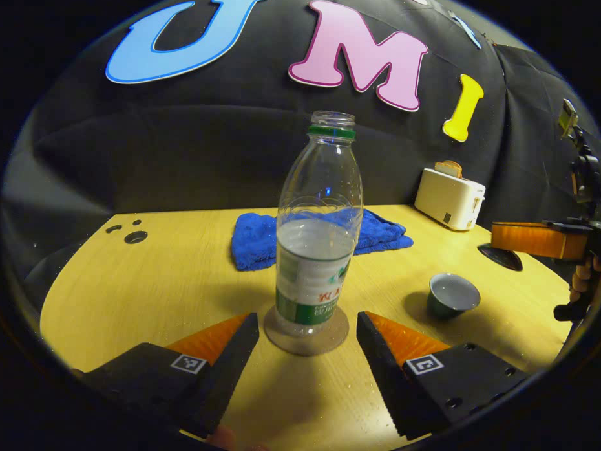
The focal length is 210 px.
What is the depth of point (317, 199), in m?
0.127
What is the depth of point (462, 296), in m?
0.222
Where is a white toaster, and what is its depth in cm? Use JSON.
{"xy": [450, 196], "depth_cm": 49.2}
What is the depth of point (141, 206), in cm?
37.8
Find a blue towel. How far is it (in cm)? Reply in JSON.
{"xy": [382, 236], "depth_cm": 39.2}
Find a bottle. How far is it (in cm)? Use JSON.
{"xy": [321, 196], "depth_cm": 12.6}
